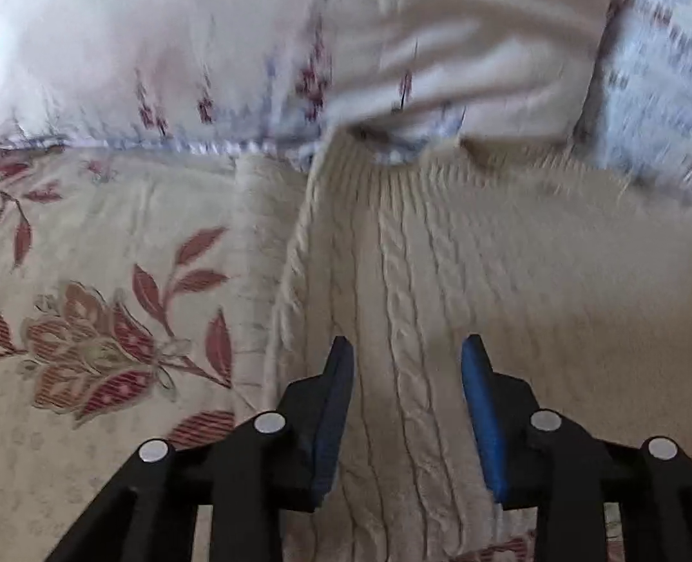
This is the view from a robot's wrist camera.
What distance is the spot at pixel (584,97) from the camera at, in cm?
Maybe 26.0 cm.
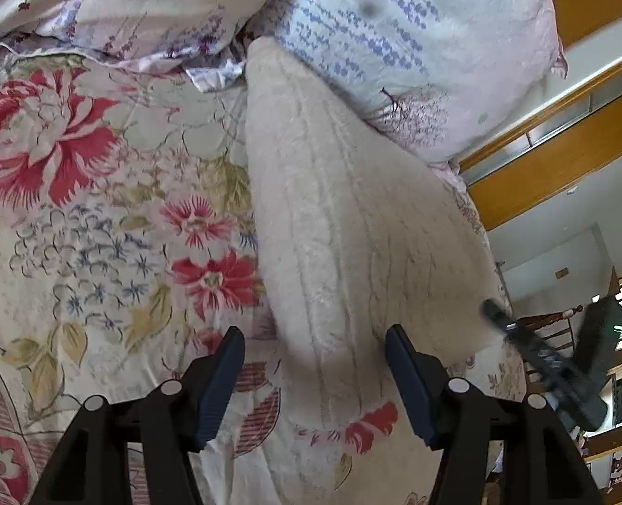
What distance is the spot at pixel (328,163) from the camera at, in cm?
Maybe 13.4 cm.
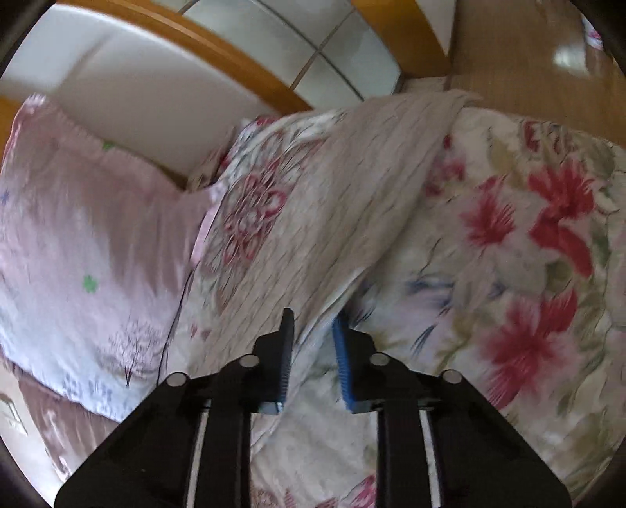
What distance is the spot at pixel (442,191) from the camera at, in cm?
Maybe 9.8 cm.
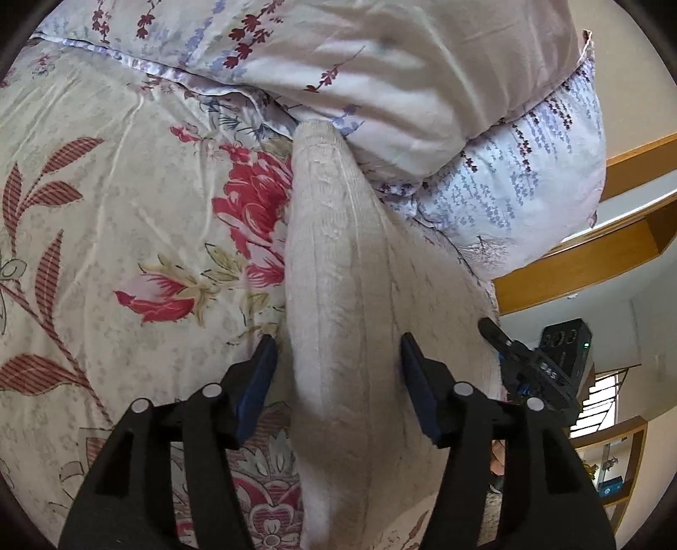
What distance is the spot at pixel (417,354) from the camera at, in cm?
Maybe 9.8 cm.
